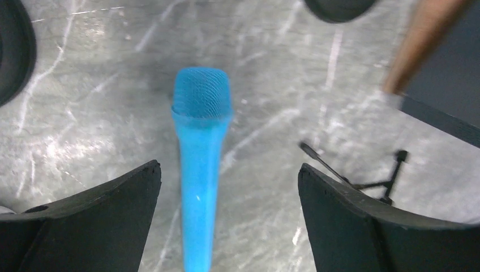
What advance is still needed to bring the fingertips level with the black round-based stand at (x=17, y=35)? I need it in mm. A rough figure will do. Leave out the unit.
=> 58
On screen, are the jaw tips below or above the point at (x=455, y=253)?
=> Above.
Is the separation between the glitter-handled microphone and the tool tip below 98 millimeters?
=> Yes.
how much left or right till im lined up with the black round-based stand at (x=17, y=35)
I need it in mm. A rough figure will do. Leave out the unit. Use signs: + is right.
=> -128
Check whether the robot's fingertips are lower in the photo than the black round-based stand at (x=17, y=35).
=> Yes.
